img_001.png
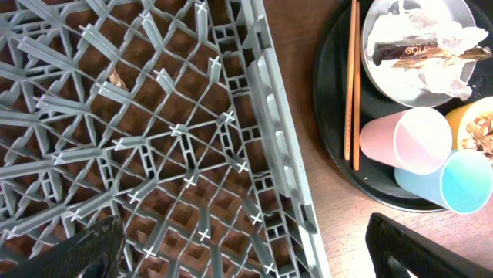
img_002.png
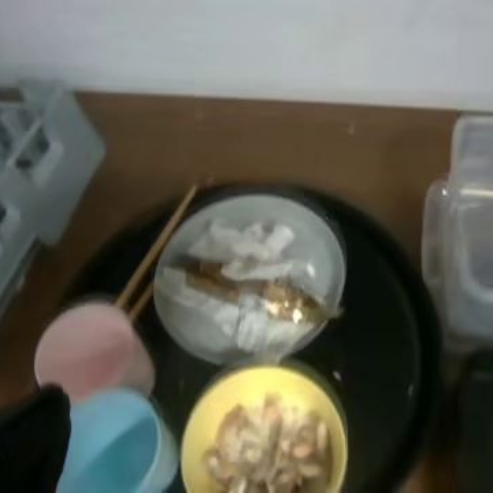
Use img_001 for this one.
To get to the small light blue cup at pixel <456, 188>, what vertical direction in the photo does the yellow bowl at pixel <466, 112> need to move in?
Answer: down
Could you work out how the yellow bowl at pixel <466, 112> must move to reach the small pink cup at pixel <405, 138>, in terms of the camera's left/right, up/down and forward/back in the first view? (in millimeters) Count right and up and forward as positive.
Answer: (-105, -35, -31)
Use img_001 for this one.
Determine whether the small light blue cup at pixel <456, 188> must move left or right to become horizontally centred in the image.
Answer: left
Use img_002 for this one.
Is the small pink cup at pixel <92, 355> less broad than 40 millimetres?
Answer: no
